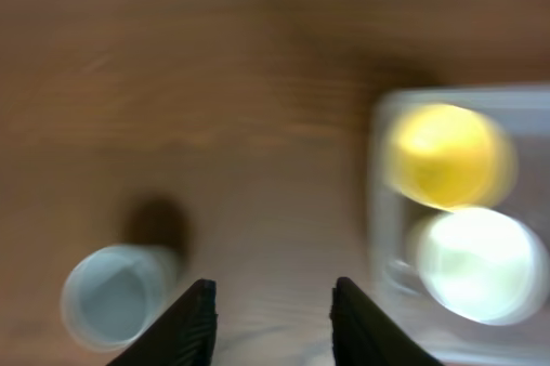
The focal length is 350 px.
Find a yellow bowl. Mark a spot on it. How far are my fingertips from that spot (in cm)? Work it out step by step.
Where the fingertips would meet: pixel (262, 296), depth ≈ 9.5 cm
Yellow bowl: pixel (449, 161), depth ≈ 28.3 cm
Ahead = object depth − fingertip depth = 28.3 − 9.5 = 18.8 cm
Right of the fingertips ≈ 15.0 cm
Down from the fingertips ≈ -4.2 cm
Straight-line distance = √(ahead² + right² + down²) = √(18.8² + 15.0² + (-4.2)²) = 24.4 cm
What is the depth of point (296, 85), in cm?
36.1
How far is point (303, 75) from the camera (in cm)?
36.0
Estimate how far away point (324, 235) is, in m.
0.34
